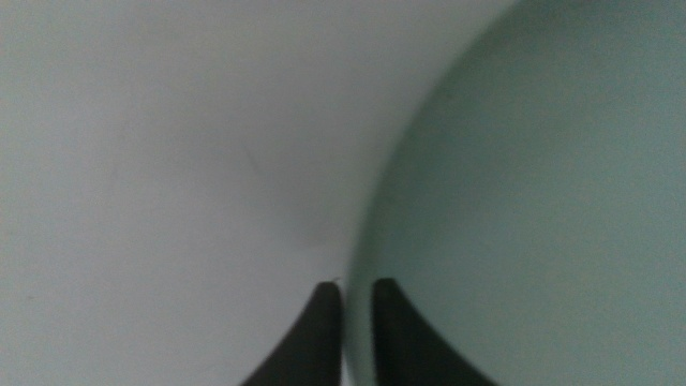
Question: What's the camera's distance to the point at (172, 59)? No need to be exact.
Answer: 0.13m

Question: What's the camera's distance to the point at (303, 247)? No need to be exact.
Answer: 0.13m

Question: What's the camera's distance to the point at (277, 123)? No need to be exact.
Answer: 0.13m

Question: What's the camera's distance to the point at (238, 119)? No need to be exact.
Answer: 0.13m

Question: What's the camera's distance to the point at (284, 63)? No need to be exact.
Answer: 0.13m

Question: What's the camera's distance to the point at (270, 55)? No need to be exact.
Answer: 0.13m

